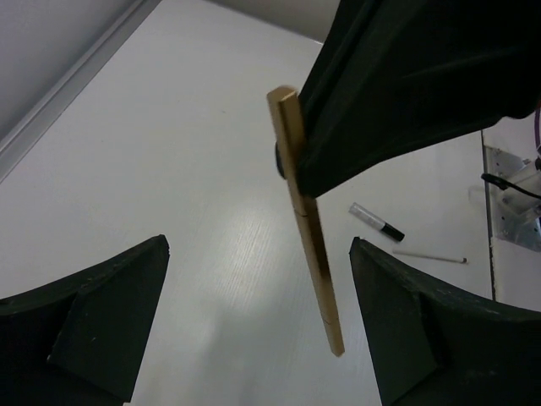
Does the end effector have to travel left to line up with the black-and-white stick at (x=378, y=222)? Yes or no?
no
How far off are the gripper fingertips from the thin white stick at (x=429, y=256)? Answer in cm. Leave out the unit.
43.0
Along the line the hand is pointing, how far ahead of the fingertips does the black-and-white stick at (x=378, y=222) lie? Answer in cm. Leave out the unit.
22.0
